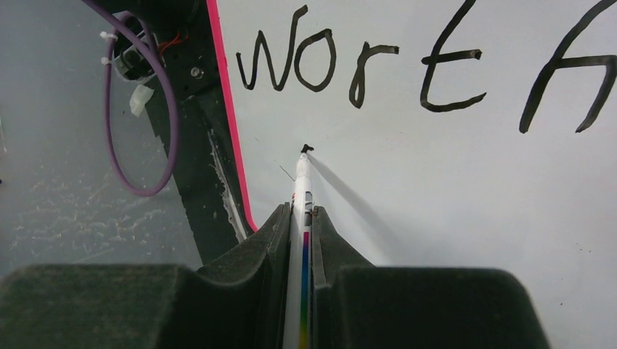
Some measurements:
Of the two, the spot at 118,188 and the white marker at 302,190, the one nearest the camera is the white marker at 302,190.
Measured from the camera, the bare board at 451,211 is 170 mm away.
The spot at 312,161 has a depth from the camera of 194 mm.
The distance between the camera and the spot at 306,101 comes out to 169 mm.
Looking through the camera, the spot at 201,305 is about 42 mm away.
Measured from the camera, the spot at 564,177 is 134 mm away.
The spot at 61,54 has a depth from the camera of 406 mm.
